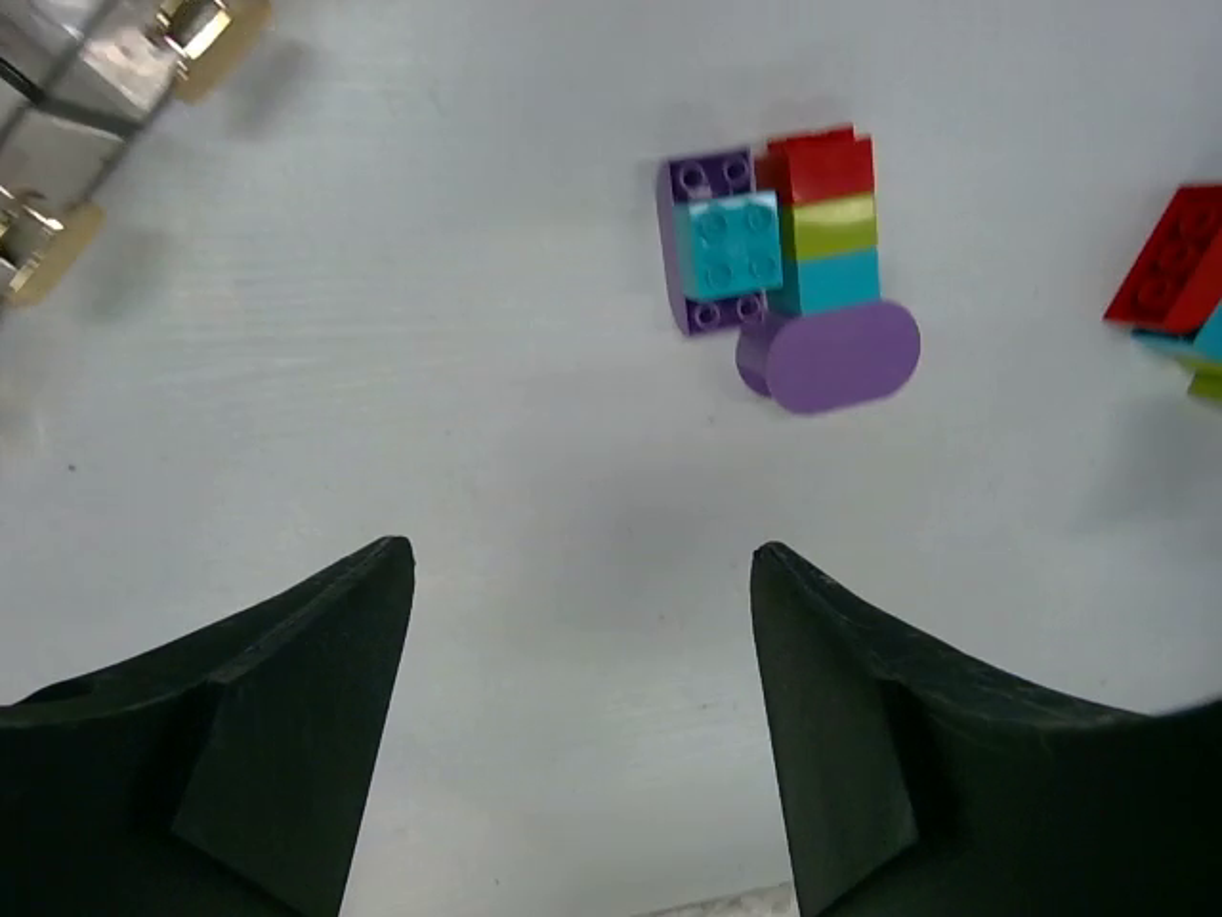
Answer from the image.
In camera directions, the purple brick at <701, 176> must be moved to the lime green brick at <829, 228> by 0.046 meters right, 0.016 meters down and 0.006 meters forward.
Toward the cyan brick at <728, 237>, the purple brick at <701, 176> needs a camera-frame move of 0.008 meters right, 0.023 meters down and 0.007 meters back.
